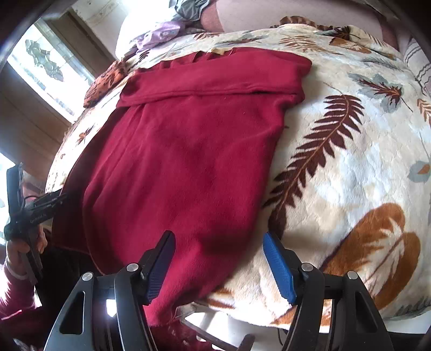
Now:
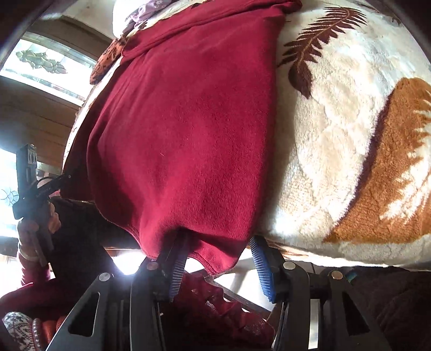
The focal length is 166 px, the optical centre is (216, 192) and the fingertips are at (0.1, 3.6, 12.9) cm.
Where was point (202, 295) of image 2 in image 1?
[179, 336]
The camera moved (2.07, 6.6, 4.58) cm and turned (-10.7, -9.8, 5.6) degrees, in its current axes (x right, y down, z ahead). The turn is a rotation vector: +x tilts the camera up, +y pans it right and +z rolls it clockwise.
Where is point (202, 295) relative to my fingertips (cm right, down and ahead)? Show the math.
In image 1: (179, 336)
Lens distortion: too large to triangulate
Estimated depth ≈ 24.5 cm
Right of the camera ≈ -2.5 cm
Down from the camera ≈ 17.6 cm
From the fingertips = (right, down, depth) - fingertips = (-2.5, 17.6, 24.5) - (0.1, 3.6, 12.9) = (-2.6, 14.0, 11.6) cm
Would the fingertips close on that exact spot? no
